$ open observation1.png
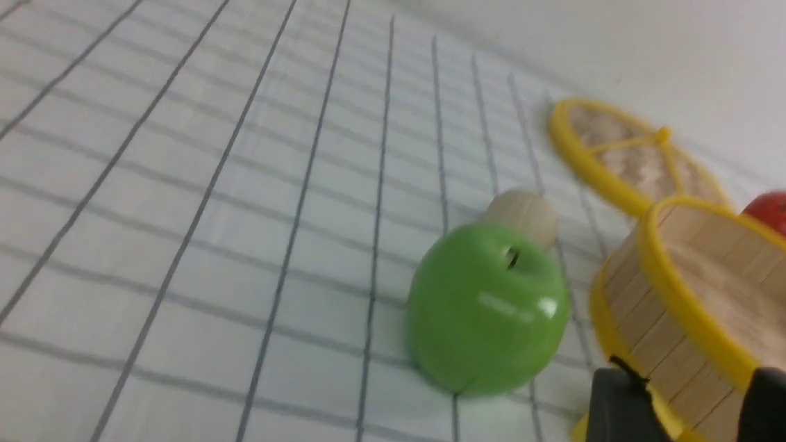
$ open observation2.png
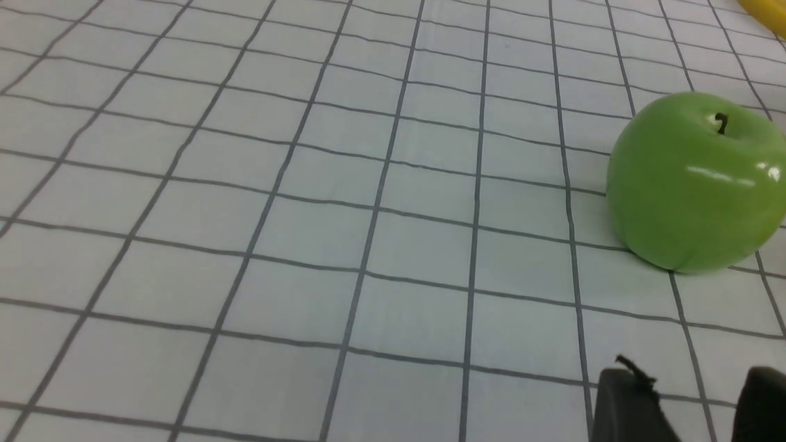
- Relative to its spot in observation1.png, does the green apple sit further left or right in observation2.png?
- Right.
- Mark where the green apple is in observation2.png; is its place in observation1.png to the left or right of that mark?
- Left.
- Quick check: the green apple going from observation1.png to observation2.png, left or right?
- Right.
